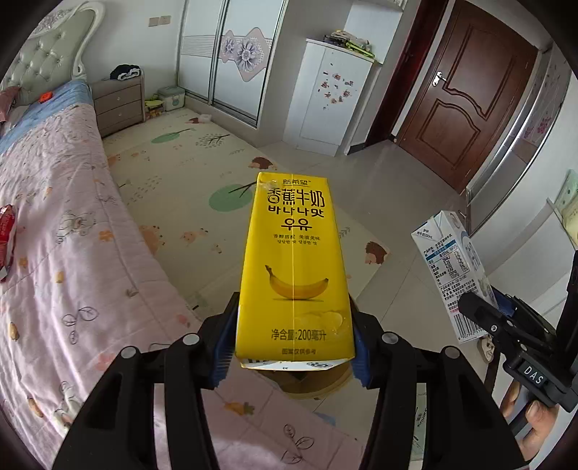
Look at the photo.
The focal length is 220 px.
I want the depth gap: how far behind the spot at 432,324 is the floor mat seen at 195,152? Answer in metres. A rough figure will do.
The floor mat seen at 195,152 sits 0.31m further back.

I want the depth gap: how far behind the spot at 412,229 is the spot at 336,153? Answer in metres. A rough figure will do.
The spot at 336,153 sits 0.26m further back.

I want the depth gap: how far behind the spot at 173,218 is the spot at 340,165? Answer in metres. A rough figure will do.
The spot at 340,165 sits 0.58m further back.

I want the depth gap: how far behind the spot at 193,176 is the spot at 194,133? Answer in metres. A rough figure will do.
The spot at 194,133 sits 0.26m further back.

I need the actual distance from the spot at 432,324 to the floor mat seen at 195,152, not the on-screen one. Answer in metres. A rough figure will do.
Looks like 1.51m.

